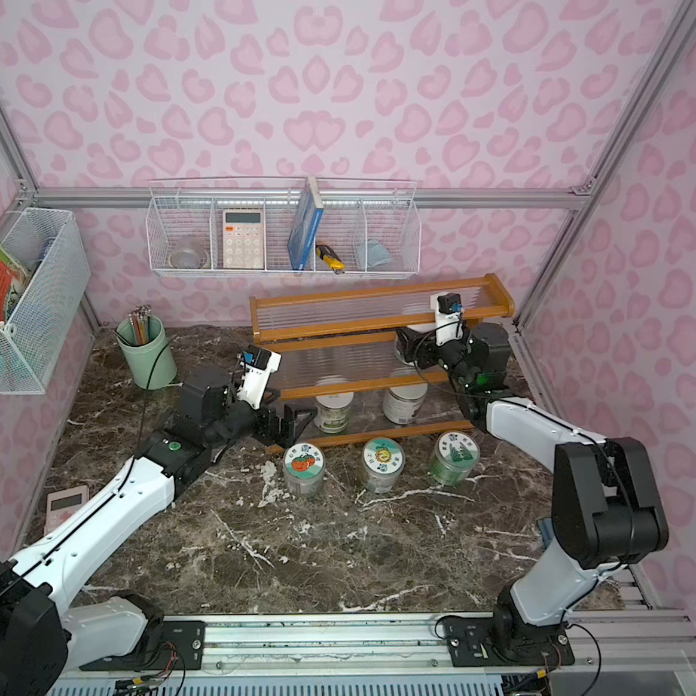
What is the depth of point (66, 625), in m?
0.495
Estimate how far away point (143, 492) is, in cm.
51.8
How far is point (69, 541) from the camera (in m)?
0.454
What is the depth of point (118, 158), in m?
0.927
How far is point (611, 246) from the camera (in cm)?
94.6
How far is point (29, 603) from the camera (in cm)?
40.0
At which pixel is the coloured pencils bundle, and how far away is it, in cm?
(140, 316), 100.8 cm
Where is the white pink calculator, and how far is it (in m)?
(244, 246), 0.961 m
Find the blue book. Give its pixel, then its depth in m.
(308, 217), 0.873 m
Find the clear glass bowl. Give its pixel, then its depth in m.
(186, 258), 0.972 m
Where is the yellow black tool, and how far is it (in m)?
(330, 259), 0.947 m
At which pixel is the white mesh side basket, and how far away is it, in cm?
(18, 355), 73.8 cm
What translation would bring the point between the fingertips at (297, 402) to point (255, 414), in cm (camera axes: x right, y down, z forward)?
-6.7, 0.9, -8.5
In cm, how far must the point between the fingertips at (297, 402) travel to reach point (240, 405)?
12.1
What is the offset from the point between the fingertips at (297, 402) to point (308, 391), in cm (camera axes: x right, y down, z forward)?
2.4, -1.0, 11.8
